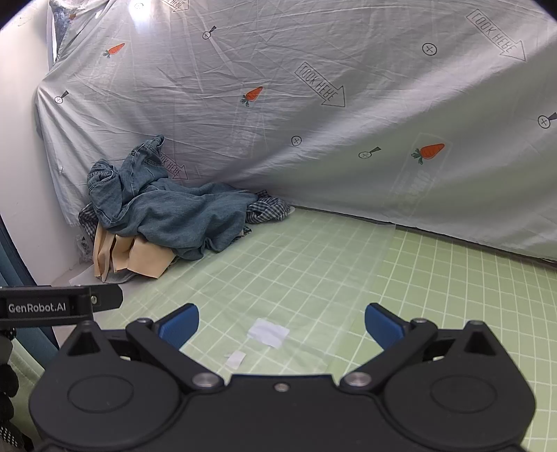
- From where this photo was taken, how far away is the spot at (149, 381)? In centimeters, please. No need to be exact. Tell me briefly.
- The depth is 5 cm.
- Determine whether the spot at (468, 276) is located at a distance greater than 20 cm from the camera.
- yes
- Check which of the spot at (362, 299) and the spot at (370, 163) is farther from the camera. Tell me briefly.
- My answer is the spot at (370, 163).
